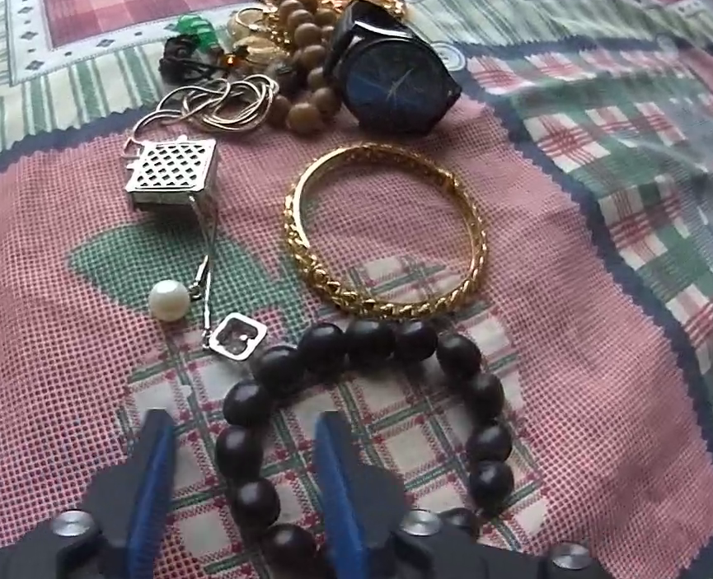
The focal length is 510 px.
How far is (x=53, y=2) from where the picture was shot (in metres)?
0.213

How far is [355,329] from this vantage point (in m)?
0.136

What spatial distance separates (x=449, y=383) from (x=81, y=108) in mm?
169

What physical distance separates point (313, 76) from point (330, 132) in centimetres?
2.4

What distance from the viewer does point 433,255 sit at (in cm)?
16.3

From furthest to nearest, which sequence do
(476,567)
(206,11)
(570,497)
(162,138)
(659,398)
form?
1. (206,11)
2. (162,138)
3. (659,398)
4. (570,497)
5. (476,567)

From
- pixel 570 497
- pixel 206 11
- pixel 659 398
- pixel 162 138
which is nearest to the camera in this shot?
pixel 570 497

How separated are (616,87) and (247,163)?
219mm

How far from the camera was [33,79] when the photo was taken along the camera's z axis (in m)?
0.178

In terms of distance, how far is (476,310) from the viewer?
6.04 inches

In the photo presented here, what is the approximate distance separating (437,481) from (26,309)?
12.3 centimetres

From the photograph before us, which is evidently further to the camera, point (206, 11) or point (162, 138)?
point (206, 11)

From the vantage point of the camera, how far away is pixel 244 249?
0.493ft

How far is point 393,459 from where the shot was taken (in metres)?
0.126

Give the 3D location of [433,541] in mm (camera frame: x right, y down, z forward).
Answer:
(14, 41, 76)

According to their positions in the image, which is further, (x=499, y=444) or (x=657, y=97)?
(x=657, y=97)

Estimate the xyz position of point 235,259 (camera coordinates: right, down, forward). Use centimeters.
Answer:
(-3.6, -0.9, 14.7)

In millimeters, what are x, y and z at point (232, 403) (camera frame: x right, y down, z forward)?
(-30, 28, 119)

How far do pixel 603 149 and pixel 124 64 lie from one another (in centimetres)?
21.5

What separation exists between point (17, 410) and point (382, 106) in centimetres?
15.7

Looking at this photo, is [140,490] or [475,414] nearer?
[140,490]

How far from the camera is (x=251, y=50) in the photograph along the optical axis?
0.189m

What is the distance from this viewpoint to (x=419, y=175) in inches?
6.99
